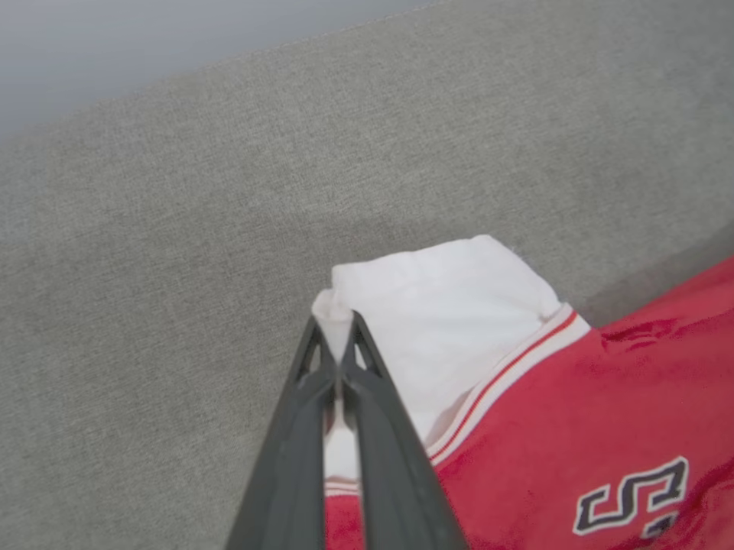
How much more depth does pixel (678, 134) have than pixel (141, 348)? A rough figure will do. Tell me briefly.
Answer:
About 6 centimeters.
Please compute the straight-line distance between pixel (141, 223) and pixel (4, 528). A rough figure will do. Tell me briefly.
Answer:
My estimate is 18 centimeters.
What's the range from the camera to pixel (4, 528)? A rough figure will do. Tell me briefly.
Answer:
18 centimeters.
How far into the scene is pixel (537, 387), counting from the camera? A rough figure will do. Tell me briefly.
Answer:
I'd estimate 21 centimeters.
